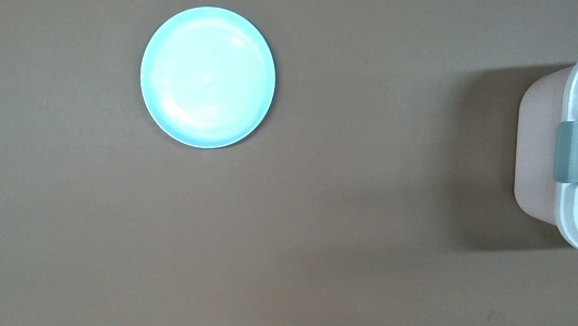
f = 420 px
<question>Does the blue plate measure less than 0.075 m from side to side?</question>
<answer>nope</answer>
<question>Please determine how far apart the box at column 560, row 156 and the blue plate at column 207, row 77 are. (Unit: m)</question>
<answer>0.439 m</answer>
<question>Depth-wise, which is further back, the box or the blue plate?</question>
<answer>the blue plate</answer>
